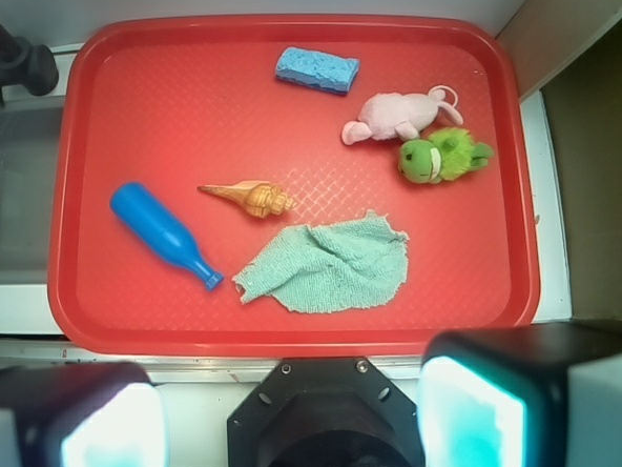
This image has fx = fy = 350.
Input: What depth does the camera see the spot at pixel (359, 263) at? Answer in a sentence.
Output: In this image, the depth of the spot at pixel (359, 263) is roughly 28.8 cm.
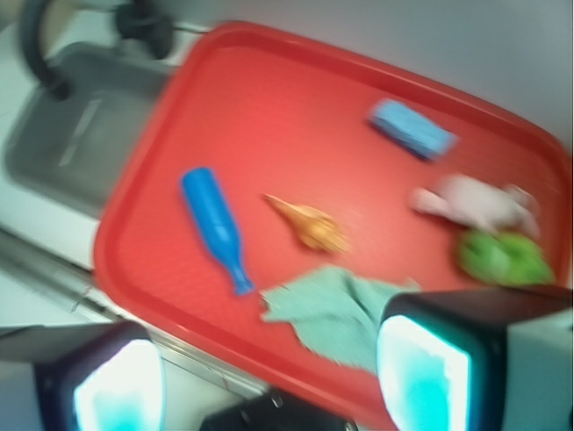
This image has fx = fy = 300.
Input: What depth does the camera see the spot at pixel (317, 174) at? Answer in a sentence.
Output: In this image, the depth of the spot at pixel (317, 174) is roughly 27.2 cm.
